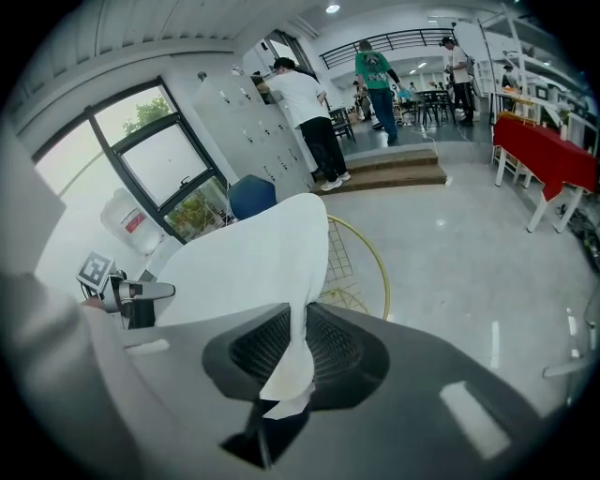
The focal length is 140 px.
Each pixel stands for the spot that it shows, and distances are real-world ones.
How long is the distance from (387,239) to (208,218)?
6.494 feet

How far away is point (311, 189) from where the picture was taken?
80.83 inches

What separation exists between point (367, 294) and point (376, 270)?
193mm

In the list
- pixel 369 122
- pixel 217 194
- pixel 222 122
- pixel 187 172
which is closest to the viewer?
pixel 222 122

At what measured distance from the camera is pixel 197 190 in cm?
146.9

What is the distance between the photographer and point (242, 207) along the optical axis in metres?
1.134

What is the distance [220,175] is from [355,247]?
5.851 feet

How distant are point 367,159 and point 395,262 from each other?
1608 mm

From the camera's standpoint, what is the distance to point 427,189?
1.180 metres

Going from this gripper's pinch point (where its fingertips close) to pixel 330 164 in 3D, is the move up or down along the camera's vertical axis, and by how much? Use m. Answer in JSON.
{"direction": "up", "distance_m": 0.936}

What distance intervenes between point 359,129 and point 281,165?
3.154m

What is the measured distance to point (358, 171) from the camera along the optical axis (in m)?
1.824

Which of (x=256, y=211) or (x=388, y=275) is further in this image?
(x=256, y=211)

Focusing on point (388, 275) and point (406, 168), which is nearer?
point (388, 275)

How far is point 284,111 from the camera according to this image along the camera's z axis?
153.2cm

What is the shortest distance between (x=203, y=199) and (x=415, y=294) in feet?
7.370

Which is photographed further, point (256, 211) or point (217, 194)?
point (217, 194)

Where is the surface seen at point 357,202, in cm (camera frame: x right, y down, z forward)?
(65.6, -37.5, 154.6)

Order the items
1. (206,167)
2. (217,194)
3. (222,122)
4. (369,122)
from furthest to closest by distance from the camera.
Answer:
(369,122), (217,194), (206,167), (222,122)

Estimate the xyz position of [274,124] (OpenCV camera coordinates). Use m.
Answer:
(-0.309, -1.314, 1.411)

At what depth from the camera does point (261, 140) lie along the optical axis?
4.226 feet

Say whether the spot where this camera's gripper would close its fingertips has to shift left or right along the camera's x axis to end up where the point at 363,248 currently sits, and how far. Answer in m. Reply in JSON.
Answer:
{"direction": "right", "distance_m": 0.518}

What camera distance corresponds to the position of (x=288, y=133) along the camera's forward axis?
1614 millimetres

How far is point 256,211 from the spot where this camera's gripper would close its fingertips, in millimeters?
1192

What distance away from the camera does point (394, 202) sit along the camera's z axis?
4.222ft

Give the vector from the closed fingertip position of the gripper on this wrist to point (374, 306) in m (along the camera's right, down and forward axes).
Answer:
(0.464, 0.383, 0.661)

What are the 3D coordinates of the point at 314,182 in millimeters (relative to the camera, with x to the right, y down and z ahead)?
(223, -847, 2173)
